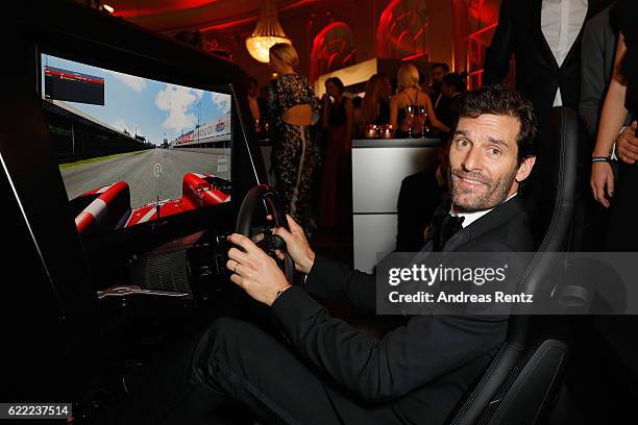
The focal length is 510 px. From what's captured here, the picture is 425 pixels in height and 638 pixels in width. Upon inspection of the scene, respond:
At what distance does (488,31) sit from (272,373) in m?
5.78

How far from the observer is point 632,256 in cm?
159

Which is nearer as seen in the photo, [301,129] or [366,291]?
[366,291]

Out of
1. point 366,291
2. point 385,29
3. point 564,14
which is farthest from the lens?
point 385,29

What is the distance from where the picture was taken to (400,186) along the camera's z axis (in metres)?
3.23

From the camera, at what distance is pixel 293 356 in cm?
114

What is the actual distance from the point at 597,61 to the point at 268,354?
1737 mm

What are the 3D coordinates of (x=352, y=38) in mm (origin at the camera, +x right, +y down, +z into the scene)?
(617, -3178, 9359)

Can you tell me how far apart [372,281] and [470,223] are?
1.33ft

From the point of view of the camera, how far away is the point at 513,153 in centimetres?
121

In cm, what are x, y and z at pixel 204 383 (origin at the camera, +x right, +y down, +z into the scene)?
(-25, 37, 111)

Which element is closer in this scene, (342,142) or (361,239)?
(361,239)

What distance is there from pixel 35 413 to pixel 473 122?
107 centimetres

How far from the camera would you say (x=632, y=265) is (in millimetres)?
1615

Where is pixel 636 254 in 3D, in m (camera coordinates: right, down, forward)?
(0.97, 0.13, 1.57)

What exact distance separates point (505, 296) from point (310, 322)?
15.2 inches

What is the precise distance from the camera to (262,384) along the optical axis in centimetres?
108

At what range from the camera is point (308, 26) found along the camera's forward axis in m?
10.2

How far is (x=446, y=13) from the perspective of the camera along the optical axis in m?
6.89

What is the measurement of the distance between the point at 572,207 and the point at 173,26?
40.5ft

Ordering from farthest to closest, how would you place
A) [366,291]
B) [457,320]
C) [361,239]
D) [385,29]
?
[385,29], [361,239], [366,291], [457,320]

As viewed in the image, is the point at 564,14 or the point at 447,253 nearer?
the point at 447,253

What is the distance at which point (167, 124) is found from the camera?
53.0 inches
